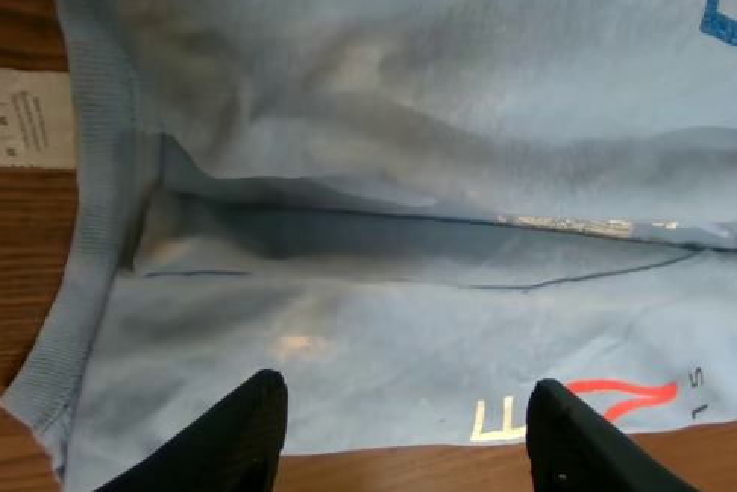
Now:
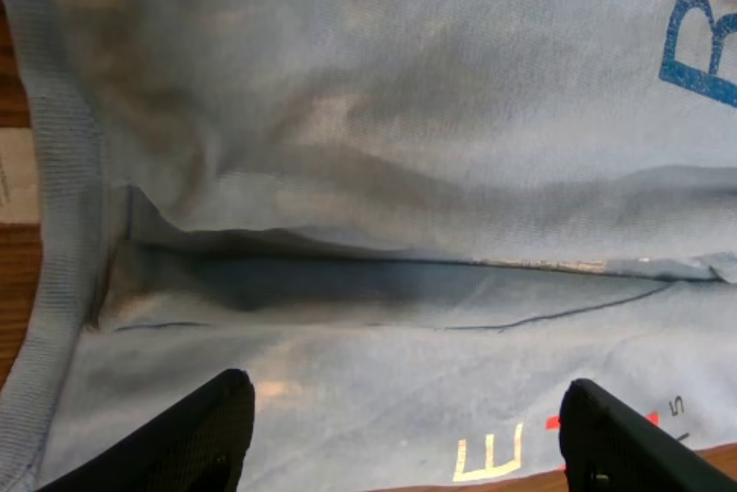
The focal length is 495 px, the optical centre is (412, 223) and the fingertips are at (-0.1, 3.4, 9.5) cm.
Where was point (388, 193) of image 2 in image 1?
[419, 144]
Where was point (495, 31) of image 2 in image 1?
out of view
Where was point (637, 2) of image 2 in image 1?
out of view
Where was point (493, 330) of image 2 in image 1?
[517, 290]
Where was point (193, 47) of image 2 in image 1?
out of view
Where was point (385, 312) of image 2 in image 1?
[411, 267]
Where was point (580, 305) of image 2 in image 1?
[604, 269]
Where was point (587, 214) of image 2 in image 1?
[617, 173]
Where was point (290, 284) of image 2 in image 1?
[318, 236]
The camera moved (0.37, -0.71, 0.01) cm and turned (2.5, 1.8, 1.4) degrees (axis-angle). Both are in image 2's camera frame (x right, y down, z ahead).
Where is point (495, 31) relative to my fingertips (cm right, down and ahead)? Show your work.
In image 1: out of view, so can't triangulate
Depth by eye ~ 12.9 cm
Right of the camera = (x - centre x) * depth / focal length = (495 - 412) * 12.9 / 495 = 2.2 cm
Down from the camera = (y - centre y) * depth / focal length = (31 - 223) * 12.9 / 495 = -5.0 cm
From the fingertips = (right, down, depth) - fingertips = (2.2, -5.0, 12.9) - (-0.1, 3.4, 9.5) = (2.3, -8.4, 3.4) cm
Is that point where the fingertips would close? no
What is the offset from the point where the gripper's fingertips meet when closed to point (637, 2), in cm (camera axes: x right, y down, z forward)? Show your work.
In image 1: out of view, so can't triangulate
Depth by eye ~ 12.8 cm
Right of the camera = (x - centre x) * depth / focal length = (637 - 412) * 12.8 / 495 = 5.8 cm
Down from the camera = (y - centre y) * depth / focal length = (2 - 223) * 12.8 / 495 = -5.7 cm
From the fingertips = (right, down, depth) - fingertips = (5.8, -5.7, 12.8) - (-0.1, 3.4, 9.5) = (5.9, -9.1, 3.3) cm
Is that point where the fingertips would close? no
